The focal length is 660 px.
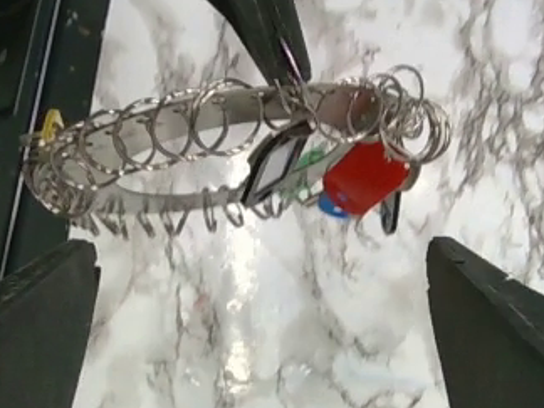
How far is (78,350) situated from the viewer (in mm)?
141

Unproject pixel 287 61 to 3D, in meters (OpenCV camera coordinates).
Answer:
(0.004, -0.040, 0.183)

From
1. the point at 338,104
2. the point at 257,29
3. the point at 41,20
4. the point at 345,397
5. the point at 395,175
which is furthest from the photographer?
the point at 41,20

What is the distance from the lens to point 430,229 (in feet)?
1.631

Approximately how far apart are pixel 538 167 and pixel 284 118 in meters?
0.404

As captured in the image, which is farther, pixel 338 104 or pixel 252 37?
pixel 338 104

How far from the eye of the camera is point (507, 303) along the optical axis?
102mm

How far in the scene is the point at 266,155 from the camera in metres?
0.201

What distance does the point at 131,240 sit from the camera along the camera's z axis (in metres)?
0.449

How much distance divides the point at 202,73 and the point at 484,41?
0.253 meters

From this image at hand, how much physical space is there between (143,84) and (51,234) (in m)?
0.129

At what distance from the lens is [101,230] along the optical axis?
1.459 ft

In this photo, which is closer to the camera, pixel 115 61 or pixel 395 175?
pixel 395 175

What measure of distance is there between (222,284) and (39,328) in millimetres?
336

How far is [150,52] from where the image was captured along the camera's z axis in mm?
499

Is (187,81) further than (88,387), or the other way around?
(187,81)

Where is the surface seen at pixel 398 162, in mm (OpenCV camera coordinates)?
(43, -14, 222)

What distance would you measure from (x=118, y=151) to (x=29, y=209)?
0.281 metres

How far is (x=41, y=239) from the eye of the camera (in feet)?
1.443

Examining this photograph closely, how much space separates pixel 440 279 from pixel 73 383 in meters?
0.077

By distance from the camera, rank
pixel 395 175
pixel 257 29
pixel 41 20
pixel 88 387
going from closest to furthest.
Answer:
1. pixel 257 29
2. pixel 395 175
3. pixel 88 387
4. pixel 41 20

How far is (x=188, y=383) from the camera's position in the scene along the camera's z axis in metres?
0.427

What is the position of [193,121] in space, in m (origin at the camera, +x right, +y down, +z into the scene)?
(-0.022, -0.023, 0.187)
